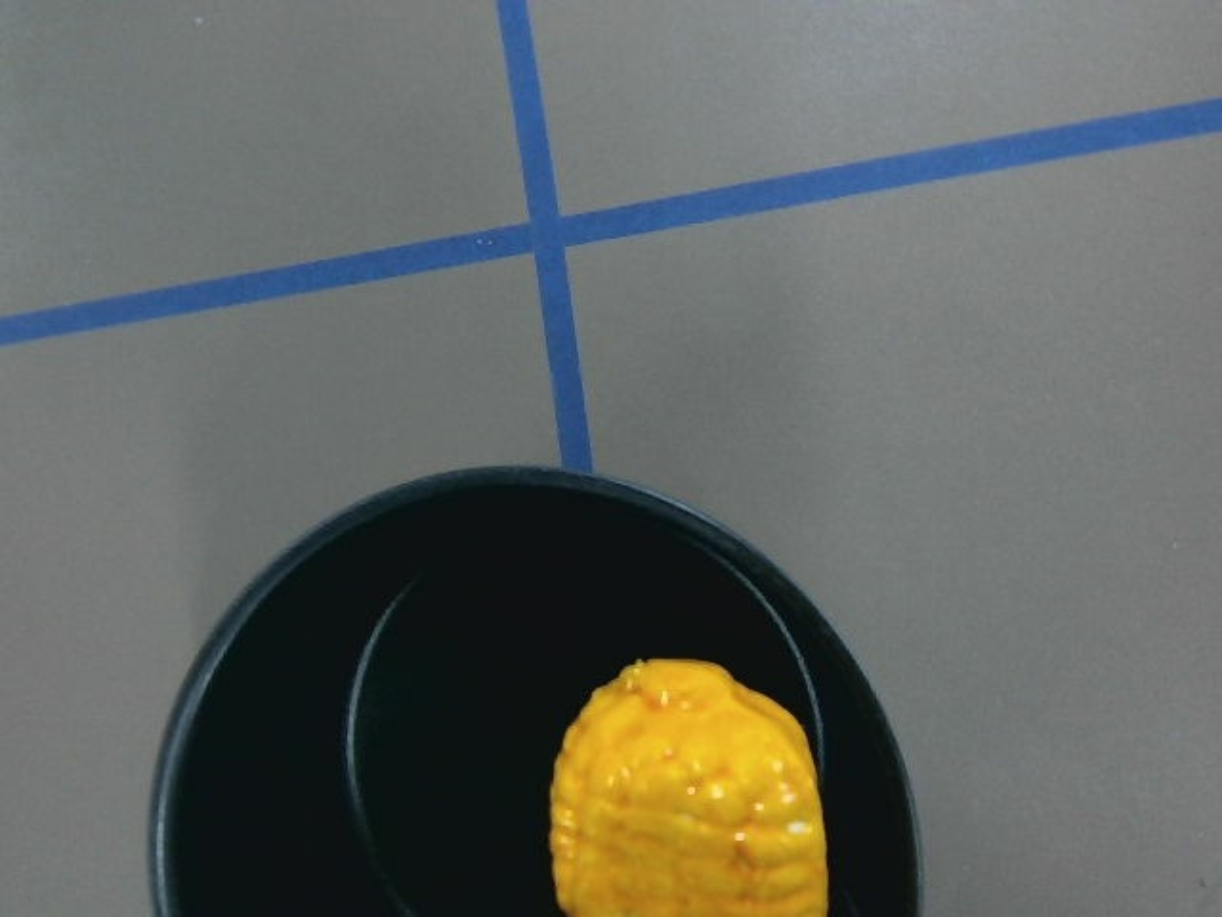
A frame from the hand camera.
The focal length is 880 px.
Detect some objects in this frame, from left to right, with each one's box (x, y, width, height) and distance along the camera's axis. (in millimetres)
1. black bowl: [151, 468, 769, 449], 281 mm
2. yellow corn cob: [550, 659, 277, 258], 167 mm

